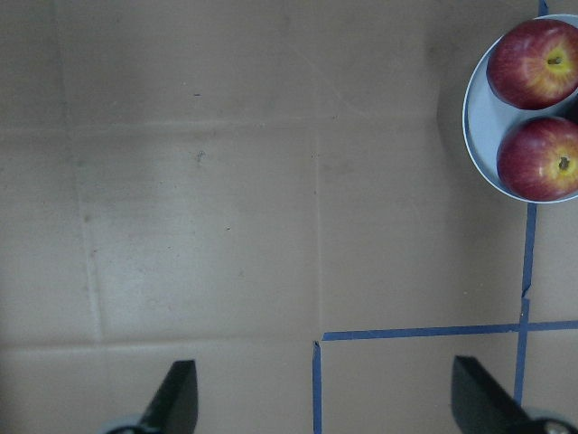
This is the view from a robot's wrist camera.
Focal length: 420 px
Input: In cm, what are the coordinates of the apple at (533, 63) in a camera-aligned frame (x right, y down, z forward) whose origin is the gripper's fingertip point?
Output: [19.4, -18.9, 19.8]
